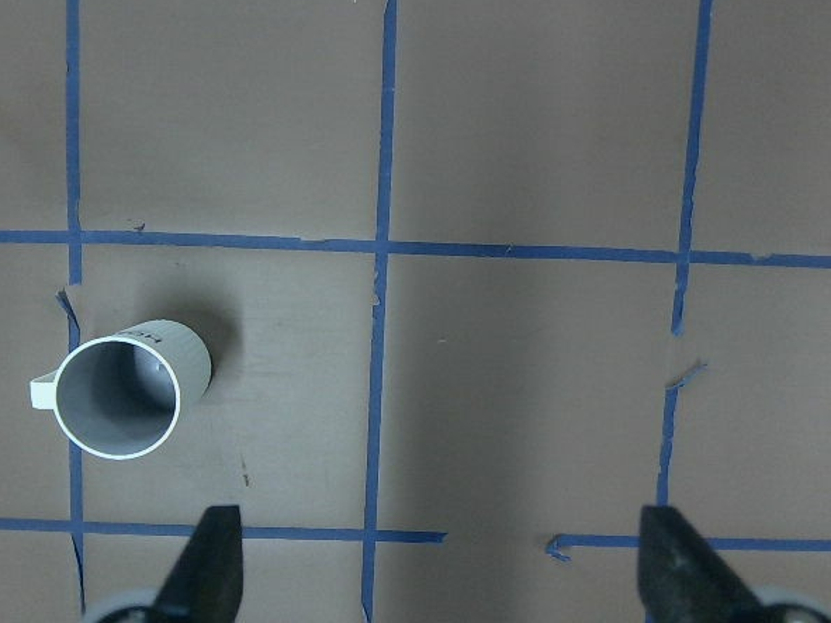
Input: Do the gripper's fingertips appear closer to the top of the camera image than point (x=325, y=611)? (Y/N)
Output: Y
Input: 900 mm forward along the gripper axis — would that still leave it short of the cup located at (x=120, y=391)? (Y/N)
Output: N
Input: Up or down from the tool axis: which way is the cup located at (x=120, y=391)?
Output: down
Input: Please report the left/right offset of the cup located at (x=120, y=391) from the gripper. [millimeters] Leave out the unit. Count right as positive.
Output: -222
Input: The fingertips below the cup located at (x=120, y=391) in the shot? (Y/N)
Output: Y
